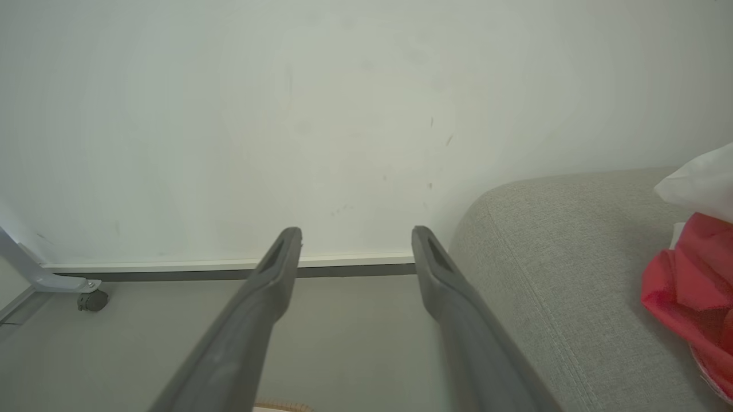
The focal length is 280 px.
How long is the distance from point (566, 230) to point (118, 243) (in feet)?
3.219

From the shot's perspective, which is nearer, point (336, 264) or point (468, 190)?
point (468, 190)

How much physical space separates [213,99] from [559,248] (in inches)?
22.60

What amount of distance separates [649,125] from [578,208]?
1.074 ft

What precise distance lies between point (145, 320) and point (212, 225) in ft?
1.046

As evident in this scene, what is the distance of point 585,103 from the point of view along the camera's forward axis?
0.447 metres

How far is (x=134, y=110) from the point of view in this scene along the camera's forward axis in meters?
0.514

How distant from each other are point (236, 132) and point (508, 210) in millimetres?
487

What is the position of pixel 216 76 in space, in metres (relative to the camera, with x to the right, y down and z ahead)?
(-0.253, -0.260, 0.471)

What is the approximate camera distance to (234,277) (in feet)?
2.514

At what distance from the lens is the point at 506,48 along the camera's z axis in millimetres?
414

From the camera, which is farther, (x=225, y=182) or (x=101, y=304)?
(x=101, y=304)

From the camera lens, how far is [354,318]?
0.644m

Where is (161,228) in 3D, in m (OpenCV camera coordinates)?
(-0.504, 0.002, 0.686)

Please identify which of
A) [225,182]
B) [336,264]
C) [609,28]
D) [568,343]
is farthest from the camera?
[336,264]

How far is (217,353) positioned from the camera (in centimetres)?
6.4

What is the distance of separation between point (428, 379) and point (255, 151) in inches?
21.65

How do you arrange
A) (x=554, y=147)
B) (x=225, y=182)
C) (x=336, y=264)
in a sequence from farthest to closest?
(x=336, y=264), (x=225, y=182), (x=554, y=147)

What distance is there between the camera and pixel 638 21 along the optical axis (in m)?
0.374

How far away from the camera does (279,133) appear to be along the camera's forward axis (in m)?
0.522

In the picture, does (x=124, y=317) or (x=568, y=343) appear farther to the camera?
(x=124, y=317)

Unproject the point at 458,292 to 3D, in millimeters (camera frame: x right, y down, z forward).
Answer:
(27, 19, 81)

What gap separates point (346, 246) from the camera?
0.676 meters
